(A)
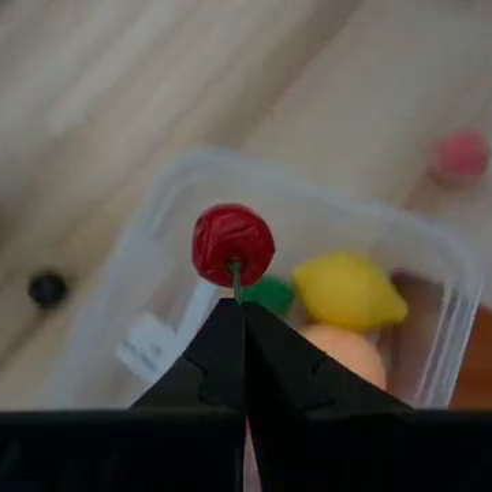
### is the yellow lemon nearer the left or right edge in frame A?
Right

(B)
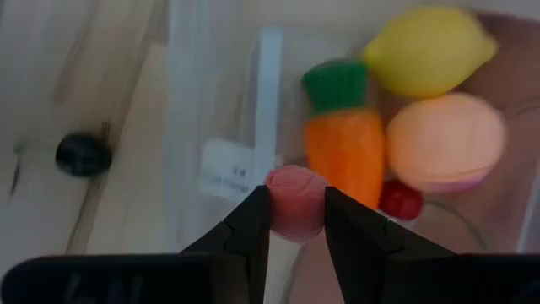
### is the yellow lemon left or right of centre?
Right

